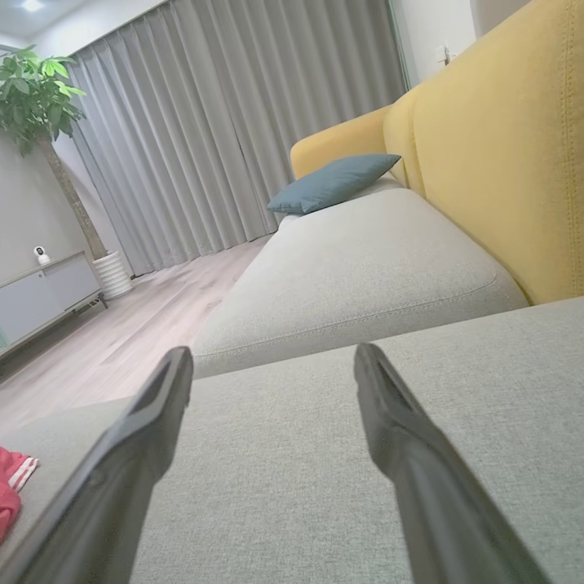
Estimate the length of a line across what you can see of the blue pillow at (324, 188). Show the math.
True size ≈ 53.0 cm
Edge pixels: (278, 212), (391, 154)
Size in pixels = sqrt((391 - 278)^2 + (212 - 154)^2) = 127 px
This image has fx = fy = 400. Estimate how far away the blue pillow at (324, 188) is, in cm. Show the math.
Distance = focal length * true size / size in pixels = 400 * 53.0 / 127 = 166.9 cm
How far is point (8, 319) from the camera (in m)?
2.360
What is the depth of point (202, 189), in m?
3.797
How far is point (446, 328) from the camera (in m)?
0.415
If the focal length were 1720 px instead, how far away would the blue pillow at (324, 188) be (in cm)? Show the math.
Distance = focal length * true size / size in pixels = 1720 * 53.0 / 127 = 717.8 cm
